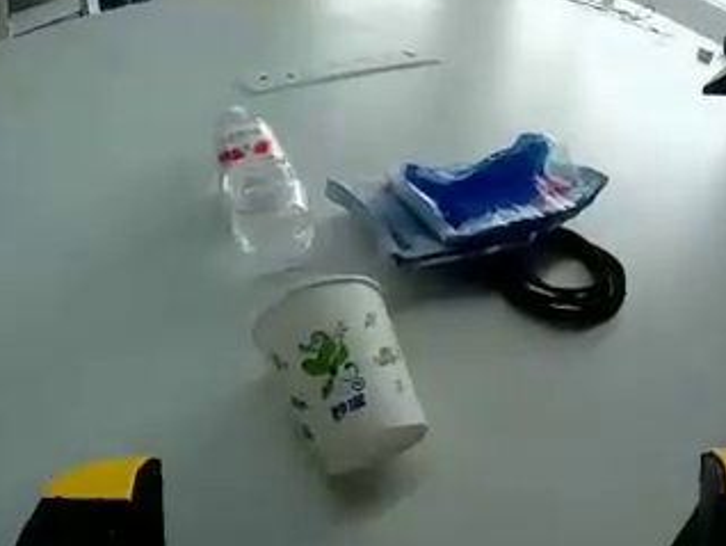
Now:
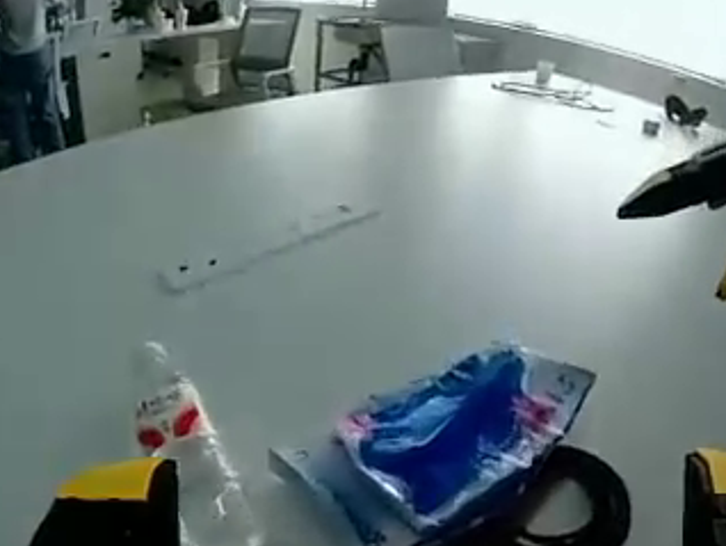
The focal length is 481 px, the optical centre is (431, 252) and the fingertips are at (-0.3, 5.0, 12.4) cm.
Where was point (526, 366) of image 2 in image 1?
[549, 152]
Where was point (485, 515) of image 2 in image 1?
[501, 245]
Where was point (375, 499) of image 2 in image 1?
[412, 218]
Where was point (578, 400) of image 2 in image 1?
[592, 193]
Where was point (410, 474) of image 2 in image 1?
[443, 204]
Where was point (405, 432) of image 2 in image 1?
[443, 170]
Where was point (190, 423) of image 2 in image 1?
[267, 147]
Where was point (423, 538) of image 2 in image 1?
[446, 249]
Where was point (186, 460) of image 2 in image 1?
[259, 172]
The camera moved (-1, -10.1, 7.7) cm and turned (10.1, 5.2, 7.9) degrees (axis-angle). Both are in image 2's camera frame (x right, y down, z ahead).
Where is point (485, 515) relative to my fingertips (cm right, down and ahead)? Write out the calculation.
In image 1: (501, 245)
Lens distortion: too large to triangulate
Depth by eye ≈ 24.3 cm
Right of the camera ≈ 3.0 cm
Down from the camera ≈ 14.9 cm
From the fingertips = (right, down, depth) - fingertips = (3.0, 14.9, 24.3) - (-0.3, 5.0, 12.4) = (3.3, 9.9, 11.9) cm
Between the fingers? no
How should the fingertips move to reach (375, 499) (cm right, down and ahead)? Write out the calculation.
In image 1: (412, 218)
Lens distortion: too large to triangulate
Depth by eye ≈ 24.7 cm
Right of the camera ≈ -3.2 cm
Down from the camera ≈ 14.0 cm
From the fingertips = (right, down, depth) - fingertips = (-3.2, 14.0, 24.7) - (-0.3, 5.0, 12.4) = (-2.9, 9.0, 12.3) cm
Between the fingers? no
